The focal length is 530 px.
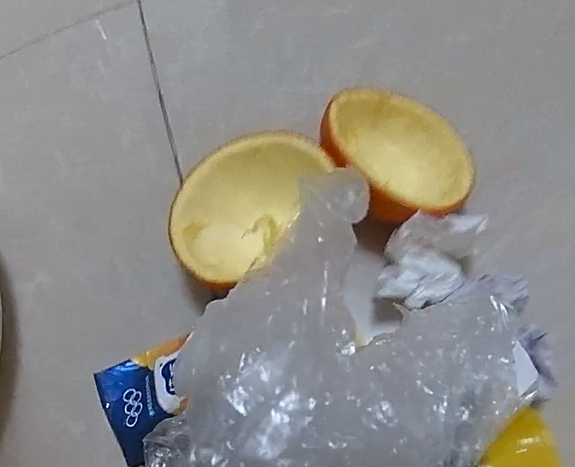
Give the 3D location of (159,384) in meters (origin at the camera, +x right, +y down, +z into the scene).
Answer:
(-0.051, 0.057, 0.203)

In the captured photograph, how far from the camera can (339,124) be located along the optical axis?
26.2 cm

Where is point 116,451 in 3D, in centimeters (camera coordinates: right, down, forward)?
(-8.3, 9.9, 23.2)

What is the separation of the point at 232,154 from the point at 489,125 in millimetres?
152

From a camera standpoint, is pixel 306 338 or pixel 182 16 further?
pixel 182 16

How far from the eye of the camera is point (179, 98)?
325 millimetres

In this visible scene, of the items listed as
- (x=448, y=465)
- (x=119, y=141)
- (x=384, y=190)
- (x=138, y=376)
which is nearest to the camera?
(x=448, y=465)

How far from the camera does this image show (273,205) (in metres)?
0.24

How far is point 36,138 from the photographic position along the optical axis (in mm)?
325

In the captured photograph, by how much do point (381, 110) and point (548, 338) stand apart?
0.467 feet

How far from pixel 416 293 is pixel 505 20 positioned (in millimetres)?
232

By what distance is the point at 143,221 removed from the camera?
287 mm

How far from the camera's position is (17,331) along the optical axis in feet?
0.87

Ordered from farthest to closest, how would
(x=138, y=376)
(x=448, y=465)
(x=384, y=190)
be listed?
(x=384, y=190)
(x=138, y=376)
(x=448, y=465)

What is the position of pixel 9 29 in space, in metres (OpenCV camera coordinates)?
(-0.231, -0.177, 0.385)

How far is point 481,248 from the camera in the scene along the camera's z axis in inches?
10.45

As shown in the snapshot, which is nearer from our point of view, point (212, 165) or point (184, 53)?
point (212, 165)

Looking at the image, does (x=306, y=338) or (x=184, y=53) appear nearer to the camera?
(x=306, y=338)

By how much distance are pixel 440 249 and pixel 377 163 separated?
5.2cm

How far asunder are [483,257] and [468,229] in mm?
30

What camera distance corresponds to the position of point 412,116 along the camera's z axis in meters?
0.28

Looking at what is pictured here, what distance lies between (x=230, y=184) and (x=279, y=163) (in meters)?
0.02

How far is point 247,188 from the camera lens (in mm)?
251
